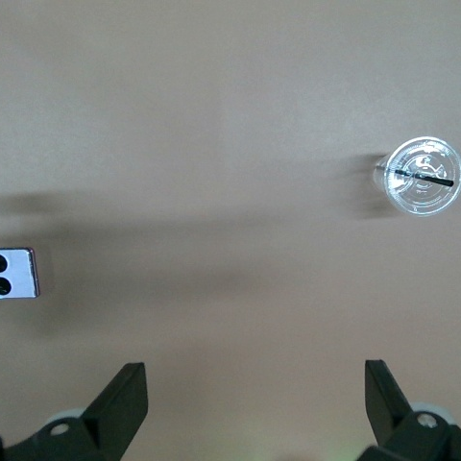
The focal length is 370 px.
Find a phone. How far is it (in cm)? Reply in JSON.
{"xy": [10, 273], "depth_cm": 61.5}
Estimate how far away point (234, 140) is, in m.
0.59
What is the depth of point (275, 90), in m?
0.57
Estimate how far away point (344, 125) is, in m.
0.58
